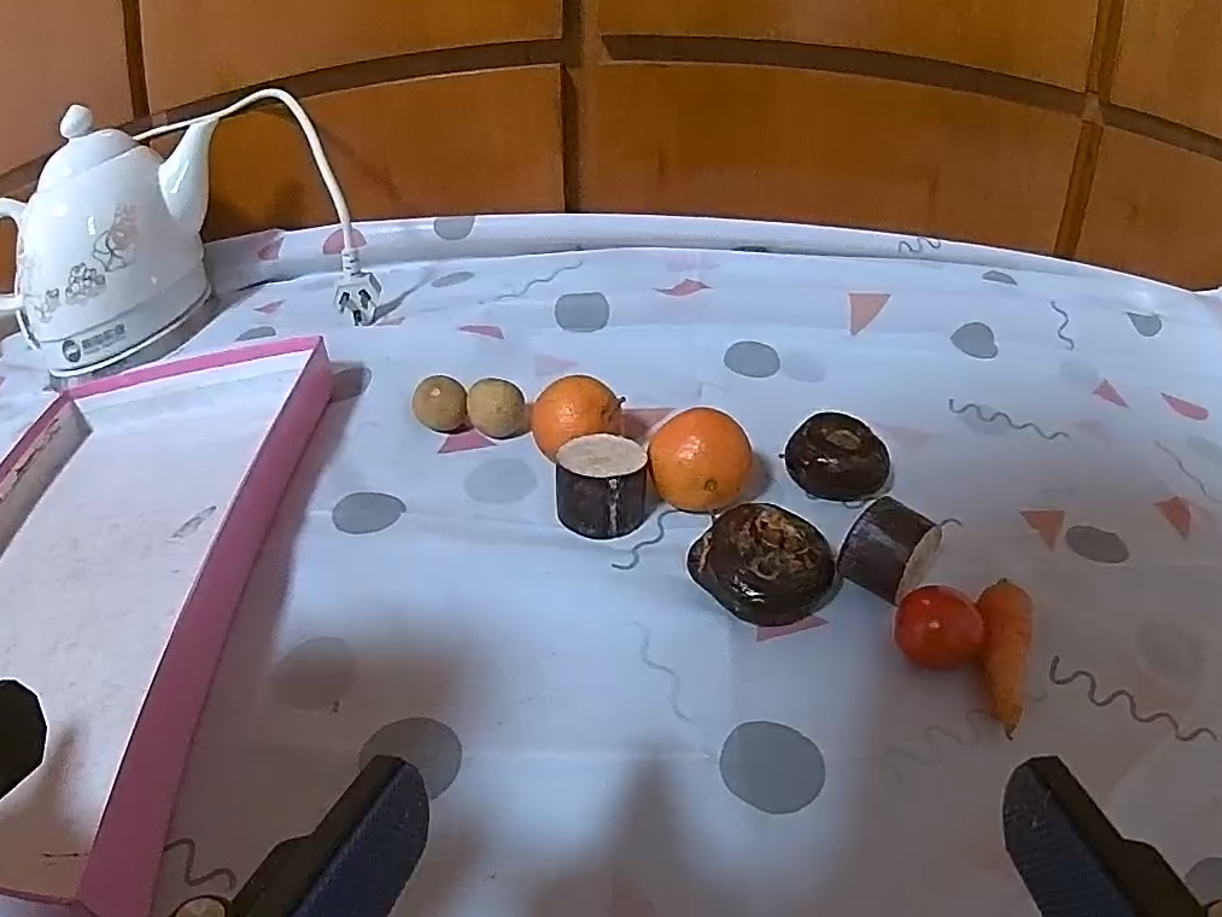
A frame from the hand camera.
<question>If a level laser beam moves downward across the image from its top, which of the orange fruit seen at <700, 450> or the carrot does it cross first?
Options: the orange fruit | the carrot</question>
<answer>the orange fruit</answer>
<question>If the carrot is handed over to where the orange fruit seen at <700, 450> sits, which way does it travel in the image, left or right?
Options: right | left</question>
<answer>left</answer>
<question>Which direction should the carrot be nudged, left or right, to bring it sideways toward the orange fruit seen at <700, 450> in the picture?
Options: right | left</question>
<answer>left</answer>
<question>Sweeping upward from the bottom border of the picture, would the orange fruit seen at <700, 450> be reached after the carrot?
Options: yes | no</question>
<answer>yes</answer>
